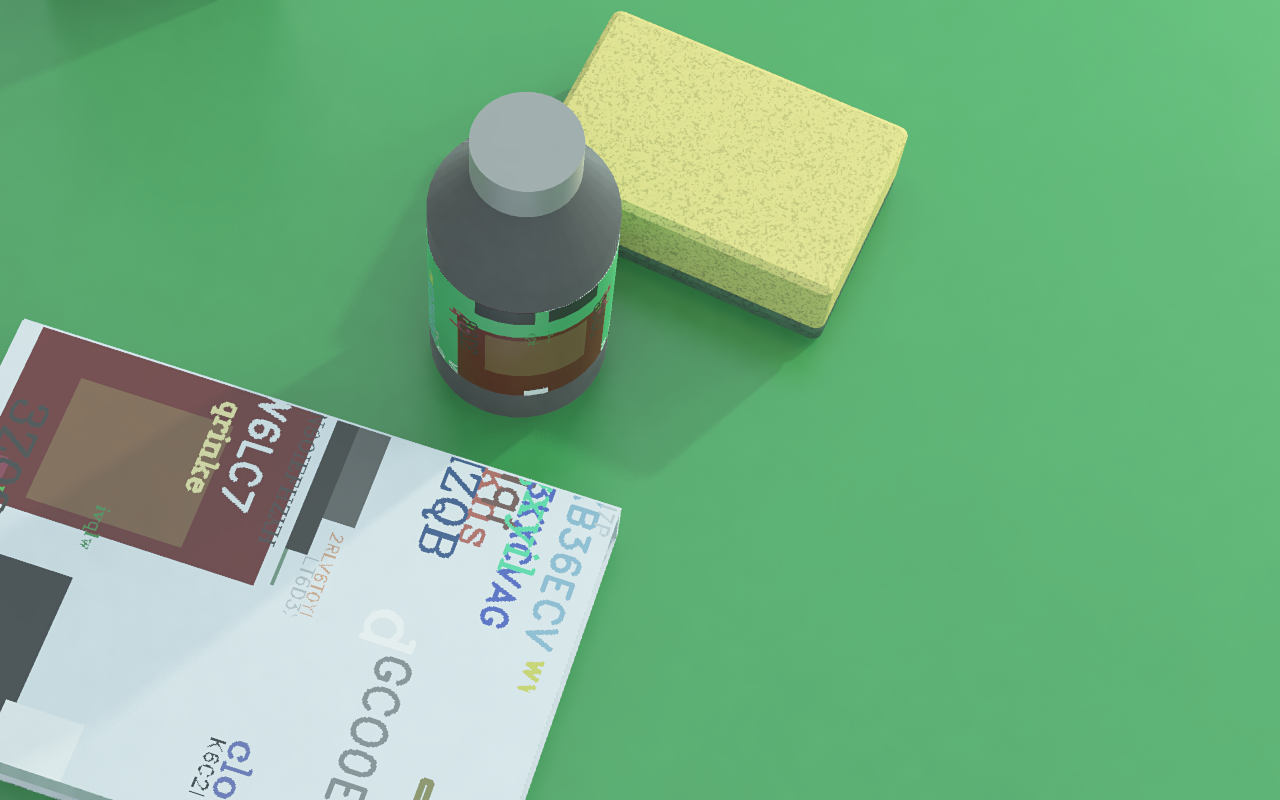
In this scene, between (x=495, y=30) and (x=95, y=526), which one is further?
(x=495, y=30)

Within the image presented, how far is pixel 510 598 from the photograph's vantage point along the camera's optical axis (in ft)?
2.233

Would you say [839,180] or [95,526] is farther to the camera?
[839,180]

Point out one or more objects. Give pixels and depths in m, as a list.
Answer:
- bottle (521, 258): 0.651 m

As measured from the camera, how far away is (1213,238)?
2.520ft

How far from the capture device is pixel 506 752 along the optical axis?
0.662 metres

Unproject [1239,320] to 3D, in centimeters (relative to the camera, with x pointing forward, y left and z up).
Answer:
(75.6, -18.3, 2.4)

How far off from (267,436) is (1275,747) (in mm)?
297

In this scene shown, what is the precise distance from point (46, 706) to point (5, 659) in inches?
0.70

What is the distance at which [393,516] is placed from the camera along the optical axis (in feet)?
2.260

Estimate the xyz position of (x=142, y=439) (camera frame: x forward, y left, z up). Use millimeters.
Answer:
(694, 139, -11)

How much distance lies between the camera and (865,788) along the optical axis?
68.5cm

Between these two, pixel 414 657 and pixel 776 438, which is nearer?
pixel 414 657

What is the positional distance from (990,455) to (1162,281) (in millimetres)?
83

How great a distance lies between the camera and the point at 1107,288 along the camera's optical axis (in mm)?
758

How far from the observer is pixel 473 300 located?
66.8 cm

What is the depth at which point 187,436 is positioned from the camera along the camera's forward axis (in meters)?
0.695

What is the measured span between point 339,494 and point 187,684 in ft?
0.222
